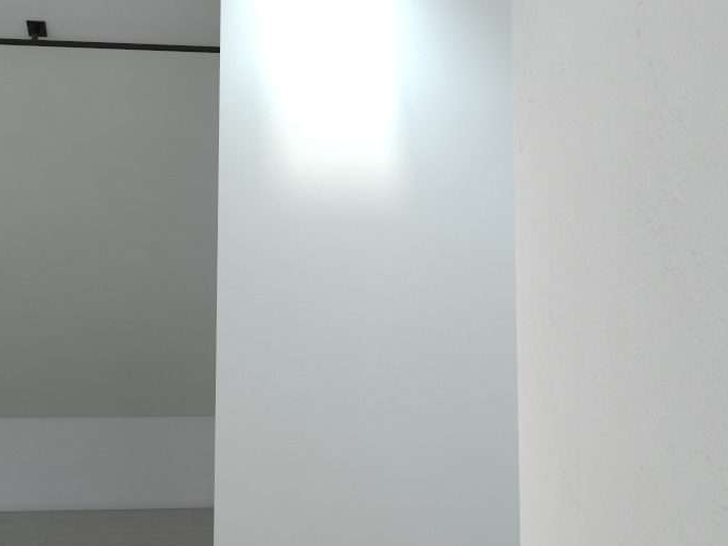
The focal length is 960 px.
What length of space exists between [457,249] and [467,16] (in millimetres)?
1243

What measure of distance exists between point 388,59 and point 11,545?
518 centimetres

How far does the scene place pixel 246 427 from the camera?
4.72 metres

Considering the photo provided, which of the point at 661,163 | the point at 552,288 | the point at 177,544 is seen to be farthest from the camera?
the point at 177,544

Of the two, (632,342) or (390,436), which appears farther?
(390,436)

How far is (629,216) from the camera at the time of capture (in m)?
1.49

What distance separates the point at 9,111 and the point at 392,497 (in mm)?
3896

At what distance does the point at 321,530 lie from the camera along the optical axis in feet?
15.5

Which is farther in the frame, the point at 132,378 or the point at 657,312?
the point at 132,378

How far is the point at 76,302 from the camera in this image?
8.18m

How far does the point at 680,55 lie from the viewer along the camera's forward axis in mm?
1326

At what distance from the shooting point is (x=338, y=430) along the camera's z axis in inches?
188

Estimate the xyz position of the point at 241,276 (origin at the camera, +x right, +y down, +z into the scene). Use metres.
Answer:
(-0.62, 0.02, 4.77)

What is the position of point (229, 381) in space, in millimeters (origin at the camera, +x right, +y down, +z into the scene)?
(-668, 536, 4720)

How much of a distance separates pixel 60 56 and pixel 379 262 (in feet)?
9.47

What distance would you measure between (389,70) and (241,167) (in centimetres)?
93

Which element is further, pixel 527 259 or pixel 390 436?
pixel 390 436

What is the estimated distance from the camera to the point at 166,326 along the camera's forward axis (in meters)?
8.53

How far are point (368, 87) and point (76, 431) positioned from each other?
19.5 ft

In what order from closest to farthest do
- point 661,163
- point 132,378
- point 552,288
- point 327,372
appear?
point 661,163 < point 552,288 < point 327,372 < point 132,378

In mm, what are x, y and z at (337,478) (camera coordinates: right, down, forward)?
(-135, 1020, 4757)

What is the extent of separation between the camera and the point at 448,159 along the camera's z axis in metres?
4.98

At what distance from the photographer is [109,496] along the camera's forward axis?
9473 mm
